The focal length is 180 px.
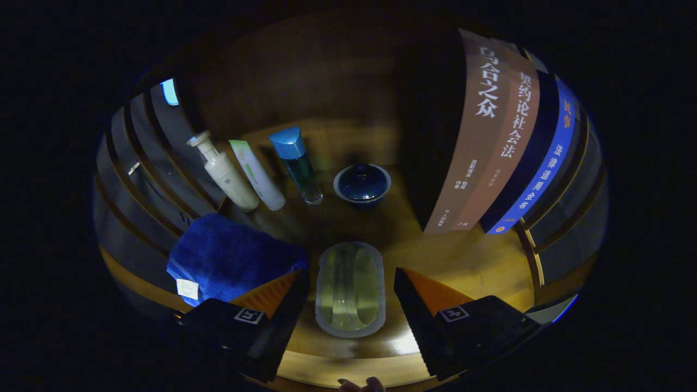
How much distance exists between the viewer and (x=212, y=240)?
171mm

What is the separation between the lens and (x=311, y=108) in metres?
0.234

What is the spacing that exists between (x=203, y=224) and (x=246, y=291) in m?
0.133

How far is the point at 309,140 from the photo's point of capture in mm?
283

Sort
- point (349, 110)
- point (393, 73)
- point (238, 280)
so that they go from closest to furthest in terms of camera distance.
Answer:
point (238, 280) → point (393, 73) → point (349, 110)

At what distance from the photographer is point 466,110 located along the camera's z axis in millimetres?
81

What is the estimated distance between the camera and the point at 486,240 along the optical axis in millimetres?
192

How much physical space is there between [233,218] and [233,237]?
136mm

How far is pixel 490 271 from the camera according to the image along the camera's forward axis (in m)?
0.162

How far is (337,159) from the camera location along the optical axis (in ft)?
1.046

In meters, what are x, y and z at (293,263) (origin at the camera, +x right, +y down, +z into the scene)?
(-0.064, 0.075, 0.176)

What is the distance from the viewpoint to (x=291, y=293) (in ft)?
0.341

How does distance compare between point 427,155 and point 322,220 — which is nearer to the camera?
point 427,155

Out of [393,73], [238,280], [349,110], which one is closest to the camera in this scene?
[238,280]

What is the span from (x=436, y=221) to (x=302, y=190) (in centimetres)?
19.0

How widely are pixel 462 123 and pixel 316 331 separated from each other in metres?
0.266

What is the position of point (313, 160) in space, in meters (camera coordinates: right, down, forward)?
(-0.073, -0.091, 0.321)

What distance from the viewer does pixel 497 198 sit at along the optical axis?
16.7cm

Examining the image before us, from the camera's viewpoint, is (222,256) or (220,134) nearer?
(222,256)

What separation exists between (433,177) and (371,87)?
173 millimetres

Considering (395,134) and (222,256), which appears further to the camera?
(395,134)

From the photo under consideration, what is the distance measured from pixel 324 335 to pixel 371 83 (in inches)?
14.88

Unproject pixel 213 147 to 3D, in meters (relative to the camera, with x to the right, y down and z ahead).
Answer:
(-0.208, -0.096, 0.193)
